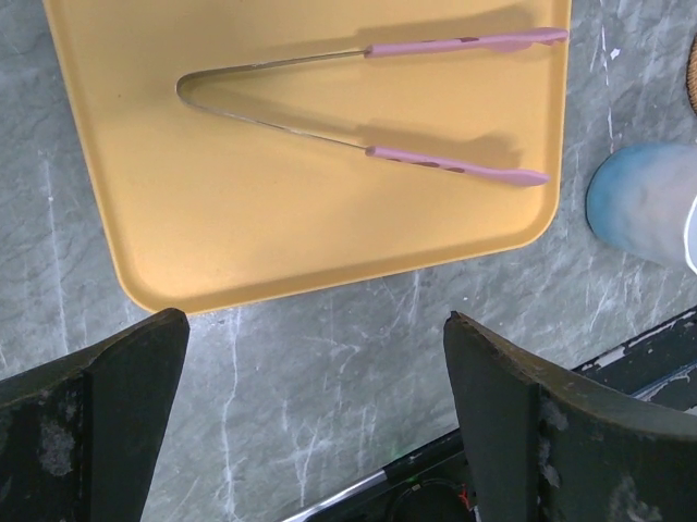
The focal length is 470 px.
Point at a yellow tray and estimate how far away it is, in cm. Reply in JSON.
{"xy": [254, 214], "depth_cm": 29.7}
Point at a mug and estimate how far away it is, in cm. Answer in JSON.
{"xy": [687, 201], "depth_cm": 28.8}
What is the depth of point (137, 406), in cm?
11.3
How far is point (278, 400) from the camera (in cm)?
34.7
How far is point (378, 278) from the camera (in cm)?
33.9
